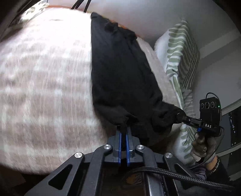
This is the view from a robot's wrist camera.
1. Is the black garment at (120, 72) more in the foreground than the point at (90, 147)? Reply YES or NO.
NO
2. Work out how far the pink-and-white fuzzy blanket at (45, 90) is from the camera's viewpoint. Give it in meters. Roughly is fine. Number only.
0.10
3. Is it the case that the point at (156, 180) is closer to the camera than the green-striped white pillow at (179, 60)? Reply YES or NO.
YES
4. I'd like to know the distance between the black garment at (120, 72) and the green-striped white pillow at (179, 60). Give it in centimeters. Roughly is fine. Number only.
48
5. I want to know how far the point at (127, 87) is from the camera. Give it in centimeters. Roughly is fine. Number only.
19
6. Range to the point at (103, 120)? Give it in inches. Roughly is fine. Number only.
6
